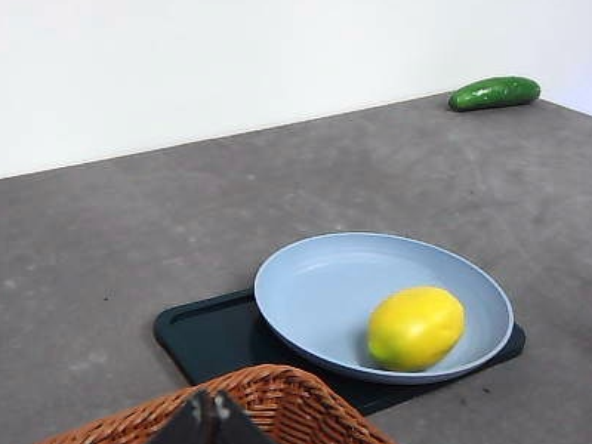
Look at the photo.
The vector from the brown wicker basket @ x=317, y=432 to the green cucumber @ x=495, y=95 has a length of 81 cm.
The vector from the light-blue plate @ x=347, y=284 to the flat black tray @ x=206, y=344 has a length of 15 cm.
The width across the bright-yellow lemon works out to 7 cm.
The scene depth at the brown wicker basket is 39 cm.
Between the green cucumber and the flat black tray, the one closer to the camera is the flat black tray.
